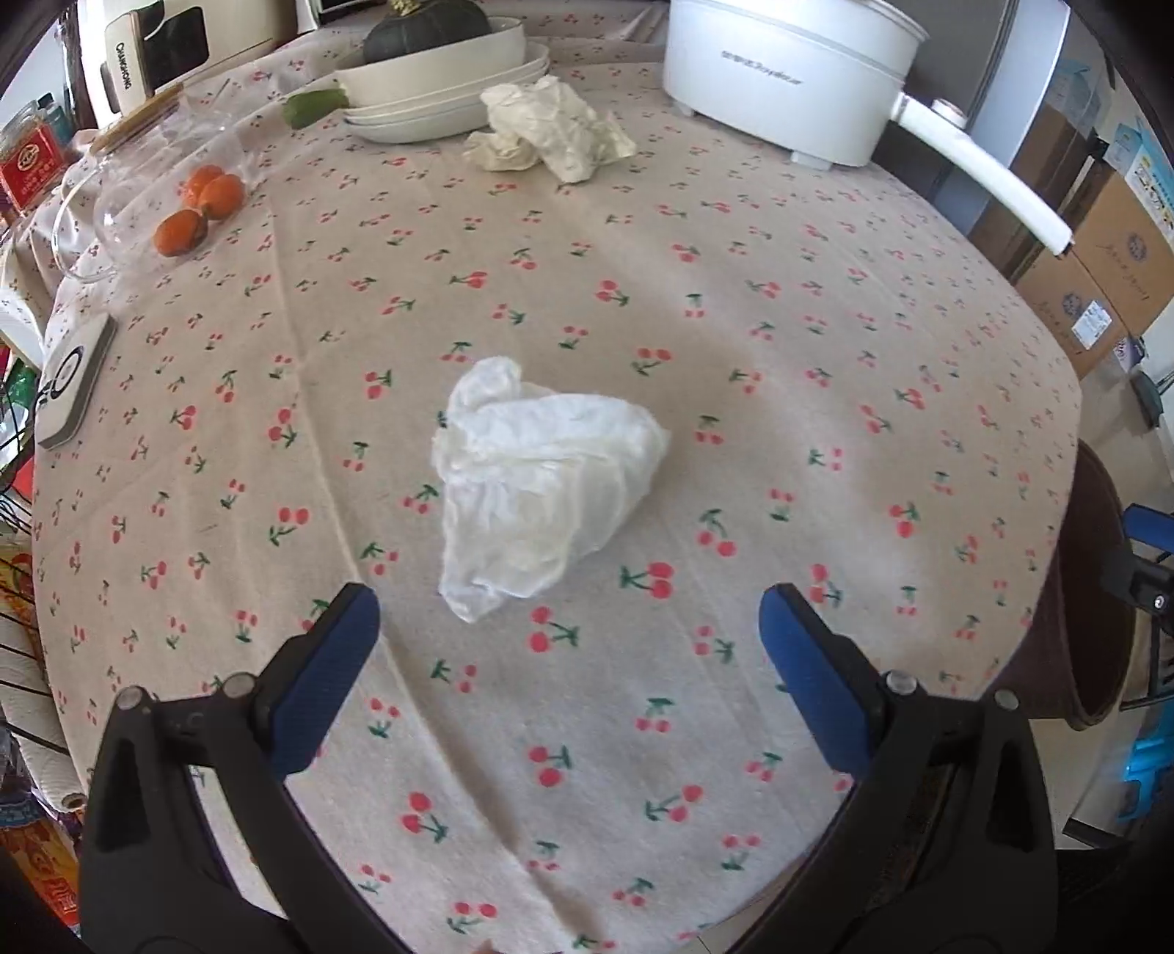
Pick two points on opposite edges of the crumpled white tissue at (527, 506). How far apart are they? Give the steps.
Real size ≈ 7.0 cm
Edges: (488, 614), (568, 393)
Size in pixels = √((568 - 488)² + (614 - 393)²) = 235 px
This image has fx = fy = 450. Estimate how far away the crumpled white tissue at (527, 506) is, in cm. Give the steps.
Depth = focal length · real size / size in pixels = 450 · 7.0 / 235 = 13.4 cm
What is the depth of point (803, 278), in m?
0.197
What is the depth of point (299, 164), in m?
0.251
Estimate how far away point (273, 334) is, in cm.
17.6
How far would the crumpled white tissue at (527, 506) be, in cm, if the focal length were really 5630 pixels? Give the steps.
Depth = focal length · real size / size in pixels = 5630 · 7.0 / 235 = 167.7 cm
